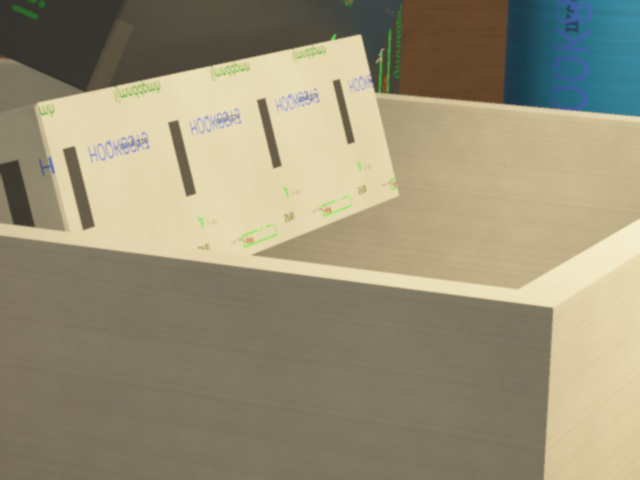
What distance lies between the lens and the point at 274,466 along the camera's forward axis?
497 mm

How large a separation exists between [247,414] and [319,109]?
20.8 centimetres

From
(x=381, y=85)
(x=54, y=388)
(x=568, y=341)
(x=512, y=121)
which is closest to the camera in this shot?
(x=568, y=341)

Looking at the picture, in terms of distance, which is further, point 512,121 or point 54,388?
point 512,121

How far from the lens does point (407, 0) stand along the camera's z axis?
4.501 metres

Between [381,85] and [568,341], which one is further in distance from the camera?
[381,85]

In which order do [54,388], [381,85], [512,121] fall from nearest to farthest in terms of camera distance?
[54,388]
[512,121]
[381,85]

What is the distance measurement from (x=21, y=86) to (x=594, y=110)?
22.9 centimetres

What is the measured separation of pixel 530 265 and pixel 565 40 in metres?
0.125

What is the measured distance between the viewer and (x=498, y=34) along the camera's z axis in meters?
4.671

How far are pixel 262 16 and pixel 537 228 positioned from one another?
0.153 meters

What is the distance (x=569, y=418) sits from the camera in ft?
1.582

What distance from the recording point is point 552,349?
46.4 cm

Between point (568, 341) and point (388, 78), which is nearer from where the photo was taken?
point (568, 341)

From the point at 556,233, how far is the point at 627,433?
23.9 centimetres

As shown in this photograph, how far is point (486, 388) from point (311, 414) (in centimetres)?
4.4

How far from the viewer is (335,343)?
1.590 feet

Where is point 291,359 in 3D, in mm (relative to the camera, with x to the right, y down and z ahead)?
(-7, 28, 490)

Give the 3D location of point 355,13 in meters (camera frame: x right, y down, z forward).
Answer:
(0.012, -0.078, 0.733)

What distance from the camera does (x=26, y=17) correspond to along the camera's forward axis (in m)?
0.596

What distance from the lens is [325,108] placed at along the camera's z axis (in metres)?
0.691

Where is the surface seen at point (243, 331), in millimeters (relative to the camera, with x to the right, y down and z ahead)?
(-18, 21, 494)

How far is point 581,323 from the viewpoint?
482 millimetres
